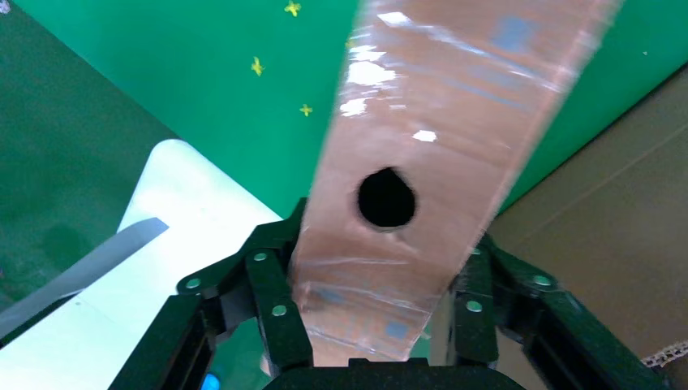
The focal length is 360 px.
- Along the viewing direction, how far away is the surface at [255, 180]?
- 40 cm
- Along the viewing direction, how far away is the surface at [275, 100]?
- 35 cm
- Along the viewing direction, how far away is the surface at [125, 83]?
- 39 cm
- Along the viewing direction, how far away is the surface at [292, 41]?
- 32 cm
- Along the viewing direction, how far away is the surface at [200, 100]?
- 37 cm
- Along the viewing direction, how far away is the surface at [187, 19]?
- 33 cm
